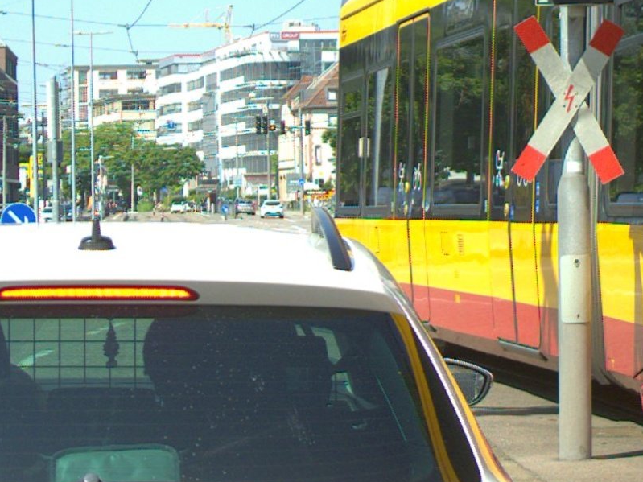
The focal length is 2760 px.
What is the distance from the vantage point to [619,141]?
13.6 meters

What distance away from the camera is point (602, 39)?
1368 cm

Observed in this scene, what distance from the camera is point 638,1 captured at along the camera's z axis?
13.4 m

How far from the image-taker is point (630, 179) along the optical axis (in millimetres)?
13844

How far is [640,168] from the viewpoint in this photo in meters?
13.5
